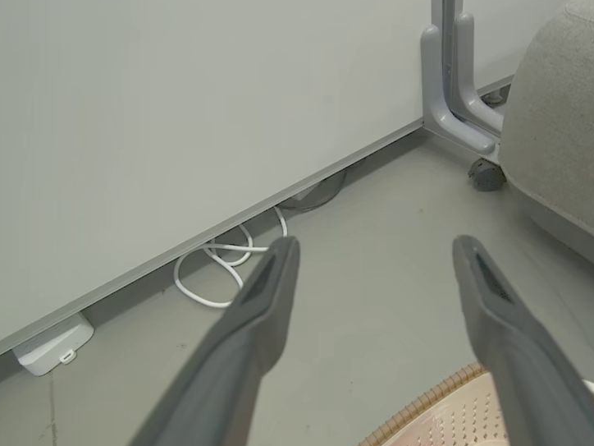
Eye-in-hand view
(1) between the spot at (219, 378) and the spot at (331, 308) which is further from camera
Options: the spot at (331, 308) | the spot at (219, 378)
Solution: the spot at (331, 308)
(2) Let me know the depth of the spot at (578, 121).
Options: 18.3 cm | 37.0 cm
Solution: 37.0 cm
(3) Depth reading at the spot at (564, 39)?
Options: 37.3 cm | 21.7 cm
Solution: 37.3 cm
(4) Less than 32 cm from the camera: is that where the spot at (189, 172) is?
Options: No | Yes
Solution: No
